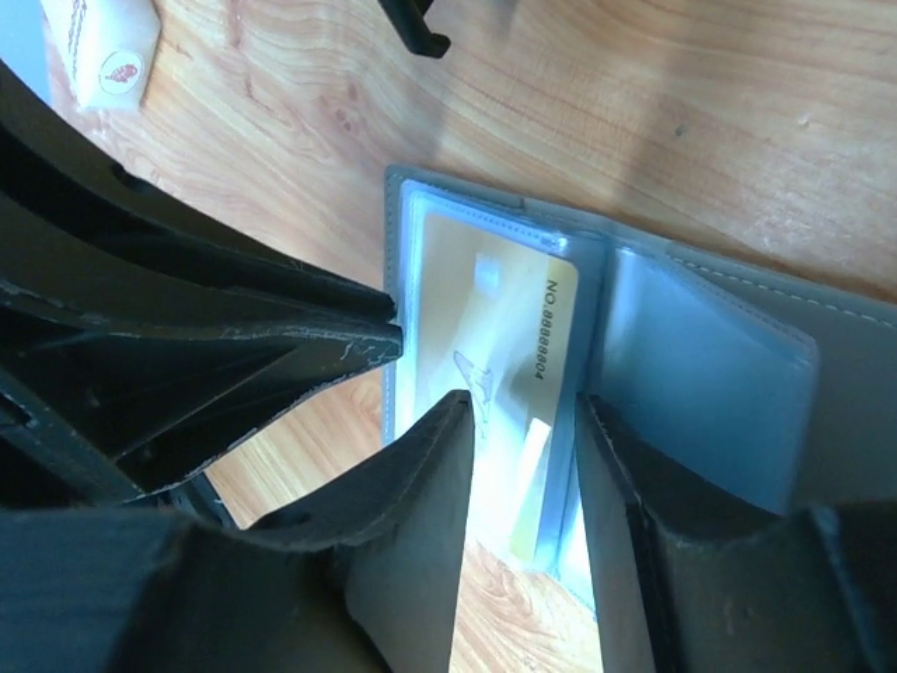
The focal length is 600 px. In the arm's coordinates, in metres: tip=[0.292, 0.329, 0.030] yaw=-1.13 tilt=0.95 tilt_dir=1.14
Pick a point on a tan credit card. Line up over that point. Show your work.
Tan credit card: at (498, 288)
Spot straight below the gripper: (520, 401)
Offset right in the image ≈ -0.006 m
Offset up in the image ≈ 0.028 m
Image right, in the arm's axes = (cos(yaw), sin(yaw)) = (cos(-1.13), sin(-1.13)) = (0.427, -0.904)
Image up, in the arm's axes = (-sin(yaw), cos(yaw)) = (0.904, 0.427)
Move = offset right × image right + offset up × image up = -0.006 × (0.427, -0.904) + 0.028 × (0.904, 0.427) = (0.023, 0.017) m
Goal = tip + move = (0.292, 0.329) + (0.023, 0.017) = (0.315, 0.346) m
Distance to move = √(0.023² + 0.017²) = 0.029 m
Lined up to begin with (within 0.02 m)? 0.029 ≥ 0.02, so no
